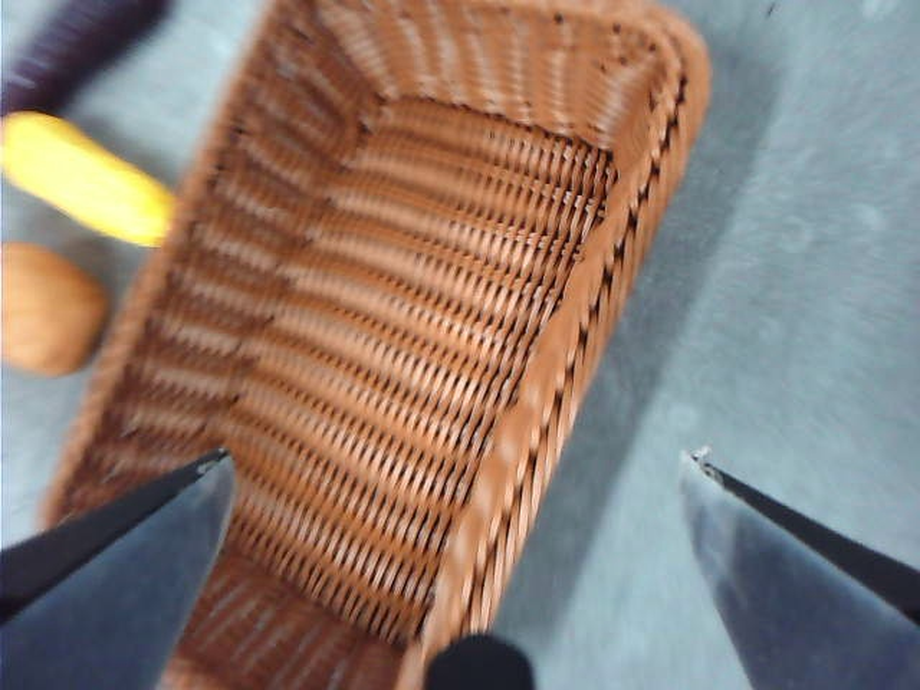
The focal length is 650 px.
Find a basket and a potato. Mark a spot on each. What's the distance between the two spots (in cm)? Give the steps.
Basket: at (433, 318), depth ≈ 28.3 cm
Potato: at (43, 305), depth ≈ 31.4 cm
Difference in the image plane ≈ 19.0 cm
Depth difference = 31.4 - 28.3 = 3.1 cm
Straight-line distance = √(difference in the image plane² + depth difference²) = √(19.0² + 3.1²) = 19.3 cm
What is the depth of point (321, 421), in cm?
29.2
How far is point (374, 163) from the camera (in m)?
0.309
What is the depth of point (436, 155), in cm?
29.9
